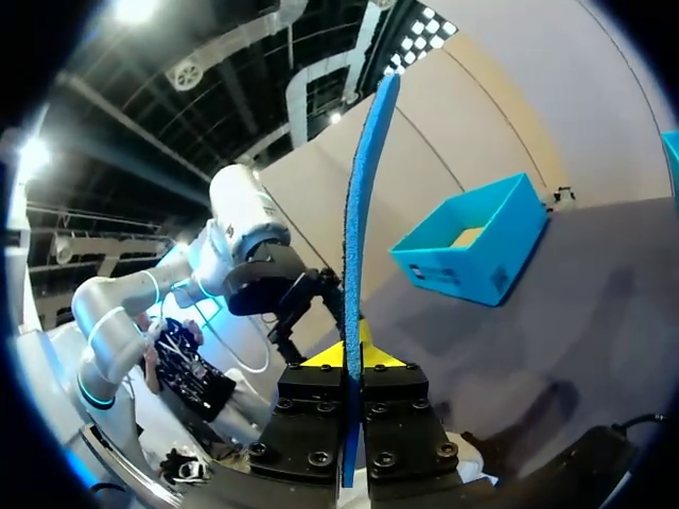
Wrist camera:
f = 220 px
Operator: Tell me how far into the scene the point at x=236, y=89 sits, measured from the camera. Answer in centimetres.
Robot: 306.8
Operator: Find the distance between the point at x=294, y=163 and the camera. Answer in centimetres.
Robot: 179.0
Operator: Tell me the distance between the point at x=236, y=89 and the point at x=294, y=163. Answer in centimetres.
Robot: 349.7
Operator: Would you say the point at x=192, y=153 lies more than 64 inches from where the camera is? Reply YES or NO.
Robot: YES
